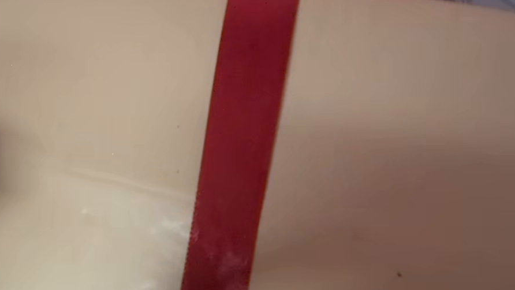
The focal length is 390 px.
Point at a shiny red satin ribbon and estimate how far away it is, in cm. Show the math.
Pixel: (239, 174)
Edge pixels: (191, 229), (256, 241)
Size in pixels = √((256 - 191)² + (241 - 229)²) = 66 px
Physical size ≈ 1.9 cm
Depth = focal length · physical size / size in pixels = 390 · 1.9 / 66 = 11.2 cm
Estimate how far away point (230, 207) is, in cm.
11.4
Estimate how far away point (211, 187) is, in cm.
11.5
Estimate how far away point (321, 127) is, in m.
0.11
